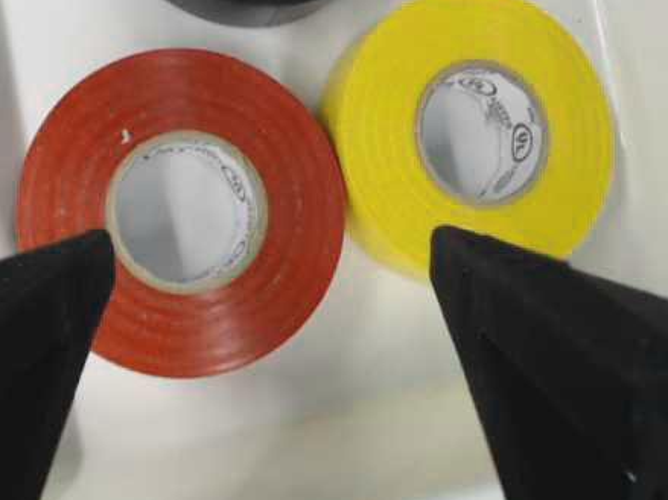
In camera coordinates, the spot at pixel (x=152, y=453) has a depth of 23.0 cm.
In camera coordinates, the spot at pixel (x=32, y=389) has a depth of 12.9 cm.
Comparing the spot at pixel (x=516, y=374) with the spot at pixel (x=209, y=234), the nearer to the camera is the spot at pixel (x=516, y=374).
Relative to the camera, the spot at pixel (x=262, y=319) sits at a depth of 22.1 cm.
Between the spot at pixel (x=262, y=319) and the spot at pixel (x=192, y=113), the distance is 4.9 cm.
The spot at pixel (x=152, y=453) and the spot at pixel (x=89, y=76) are 8.8 cm apart.
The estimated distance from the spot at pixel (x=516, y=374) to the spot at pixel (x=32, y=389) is 6.4 cm.
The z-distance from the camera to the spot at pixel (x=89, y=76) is 21.2 cm.
